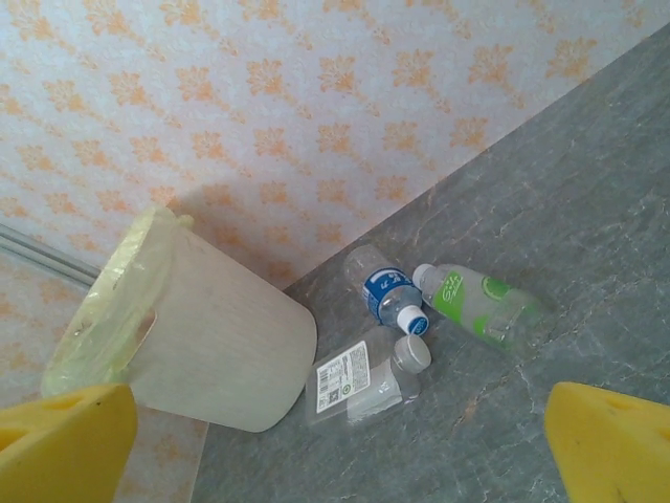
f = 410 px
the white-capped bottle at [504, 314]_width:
5.3cm
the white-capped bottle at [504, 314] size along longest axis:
15.9cm
